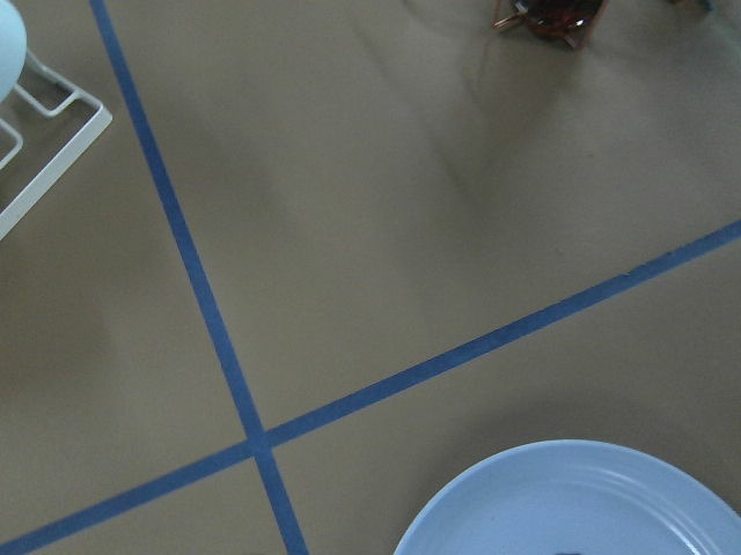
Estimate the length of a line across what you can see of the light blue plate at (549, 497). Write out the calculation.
True size ≈ 14.0 cm
Opposite edges: (434, 497), (718, 497)
Size in the image = 718 - 434 = 284 px
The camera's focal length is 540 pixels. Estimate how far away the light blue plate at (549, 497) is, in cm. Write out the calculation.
Distance = focal length * true size / size in the image = 540 * 14.0 / 284 = 26.6 cm
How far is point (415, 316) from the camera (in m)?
0.31
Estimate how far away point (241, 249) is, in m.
0.33
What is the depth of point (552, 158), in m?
0.34
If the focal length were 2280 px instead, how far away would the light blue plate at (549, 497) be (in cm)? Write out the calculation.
Distance = focal length * true size / size in the image = 2280 * 14.0 / 284 = 112.4 cm
